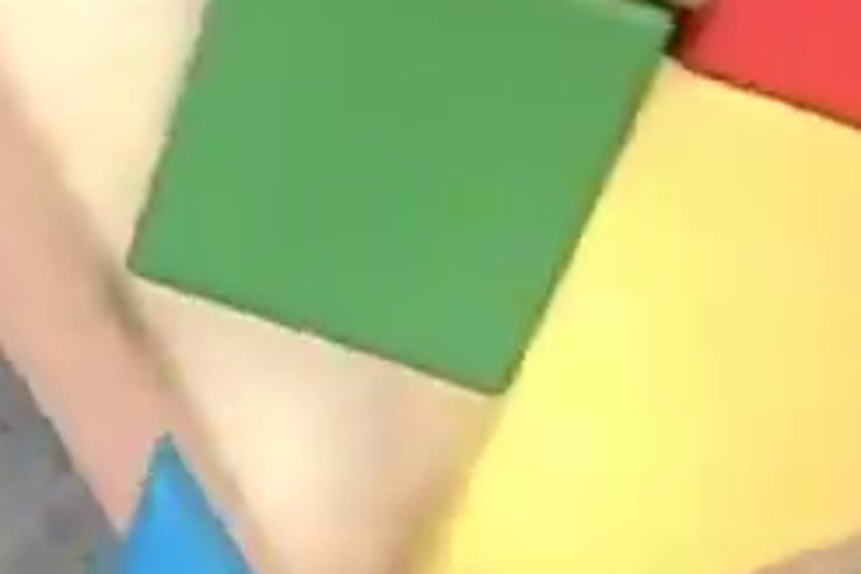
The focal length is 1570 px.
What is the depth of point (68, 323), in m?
0.138
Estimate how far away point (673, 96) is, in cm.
12.8
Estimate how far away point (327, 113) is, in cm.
12.8
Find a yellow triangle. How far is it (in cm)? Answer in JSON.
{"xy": [820, 369], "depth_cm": 13.9}
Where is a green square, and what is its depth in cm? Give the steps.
Location: (400, 124)
Edges: (195, 62), (591, 202)
Span in the image = √((591 - 195)² + (202 - 62)²) = 420 px
True span ≈ 3.5 cm
Distance from the camera = focal length · true span / span in the image = 1570 · 3.5 / 420 = 13.1 cm
